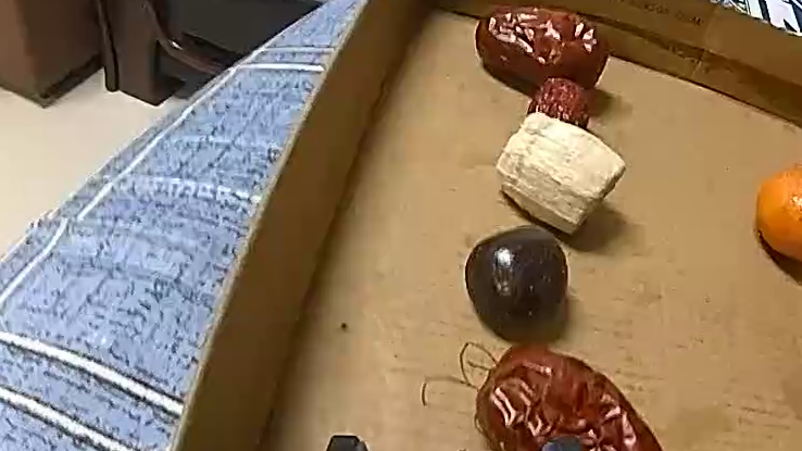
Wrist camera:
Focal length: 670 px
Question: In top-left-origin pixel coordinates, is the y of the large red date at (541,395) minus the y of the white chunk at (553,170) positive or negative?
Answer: Positive.

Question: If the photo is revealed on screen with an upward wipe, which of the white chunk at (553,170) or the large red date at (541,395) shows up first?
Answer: The large red date.

